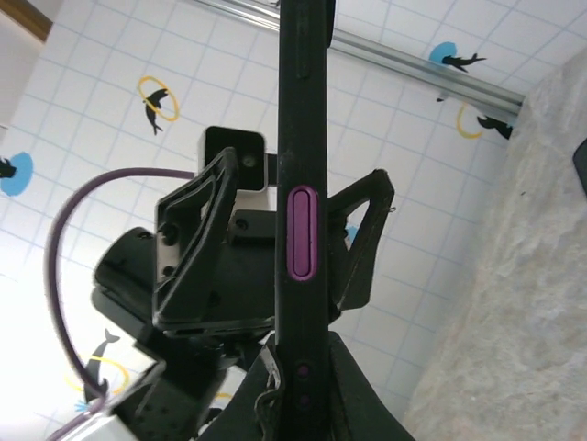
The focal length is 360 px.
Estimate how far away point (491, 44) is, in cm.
58.0
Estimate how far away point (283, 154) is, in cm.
8.4
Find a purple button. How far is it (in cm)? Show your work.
Position in the image: (301, 232)
Edge pixels: (302, 185), (302, 281)
Apparent span = 281 − 185 = 96 px
Physical span ≈ 2.2 cm
Distance from the camera = focal length × physical span / apparent span = 360 × 2.2 / 96 = 8.3 cm
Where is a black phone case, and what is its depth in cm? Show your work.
Position in the image: (303, 138)
Edge pixels: (276, 220), (327, 220)
Apparent span = 327 − 276 = 51 px
Physical span ≈ 1.1 cm
Distance from the camera = focal length × physical span / apparent span = 360 × 1.1 / 51 = 7.8 cm
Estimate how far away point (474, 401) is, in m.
0.428
